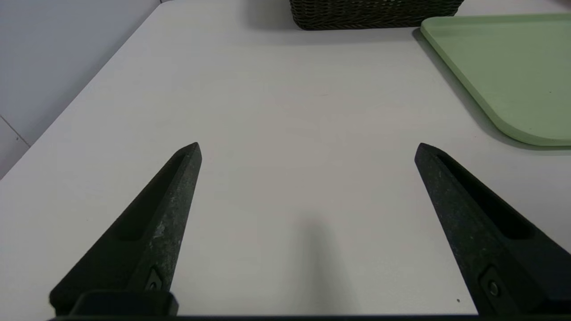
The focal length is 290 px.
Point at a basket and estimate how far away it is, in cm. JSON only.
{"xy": [320, 14], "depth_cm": 40.2}
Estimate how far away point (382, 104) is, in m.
0.293
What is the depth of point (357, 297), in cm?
16.6
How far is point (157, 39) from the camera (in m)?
0.426
